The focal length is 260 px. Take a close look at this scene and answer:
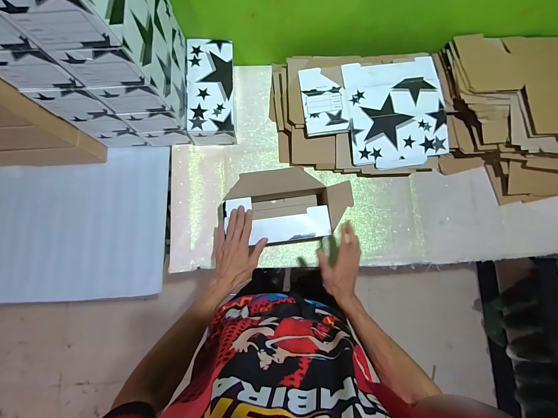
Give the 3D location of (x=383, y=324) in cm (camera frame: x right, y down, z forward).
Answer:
(60.0, 66.4, 150.2)

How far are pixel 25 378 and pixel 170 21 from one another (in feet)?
6.406

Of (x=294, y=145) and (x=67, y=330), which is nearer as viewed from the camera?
(x=294, y=145)

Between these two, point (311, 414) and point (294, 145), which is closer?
point (311, 414)

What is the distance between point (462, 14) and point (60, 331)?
2.156 m

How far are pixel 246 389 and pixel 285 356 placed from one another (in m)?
0.094

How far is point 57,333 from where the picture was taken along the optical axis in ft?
4.648

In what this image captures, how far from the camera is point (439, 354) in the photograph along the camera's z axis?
1473mm

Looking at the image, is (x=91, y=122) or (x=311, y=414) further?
(x=91, y=122)

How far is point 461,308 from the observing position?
1.491 m

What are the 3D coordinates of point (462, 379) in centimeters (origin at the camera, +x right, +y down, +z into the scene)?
(98.9, 92.1, 140.8)

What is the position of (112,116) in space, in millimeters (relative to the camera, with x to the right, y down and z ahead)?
(-380, -211, 594)

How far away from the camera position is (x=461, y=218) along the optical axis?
764 mm

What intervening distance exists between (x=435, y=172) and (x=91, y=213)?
1.007m

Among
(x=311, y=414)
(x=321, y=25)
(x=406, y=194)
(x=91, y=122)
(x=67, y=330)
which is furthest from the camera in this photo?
(x=67, y=330)

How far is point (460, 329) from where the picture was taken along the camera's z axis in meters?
1.477

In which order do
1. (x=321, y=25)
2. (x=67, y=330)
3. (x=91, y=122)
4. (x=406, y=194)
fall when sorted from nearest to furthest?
(x=91, y=122), (x=321, y=25), (x=406, y=194), (x=67, y=330)

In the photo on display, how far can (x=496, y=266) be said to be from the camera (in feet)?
4.242

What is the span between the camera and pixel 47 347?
1407mm

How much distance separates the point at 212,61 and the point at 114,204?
48.3 centimetres

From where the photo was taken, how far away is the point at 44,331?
143.6 cm

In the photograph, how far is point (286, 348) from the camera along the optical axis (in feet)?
1.246

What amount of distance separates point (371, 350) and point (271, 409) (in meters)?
0.309
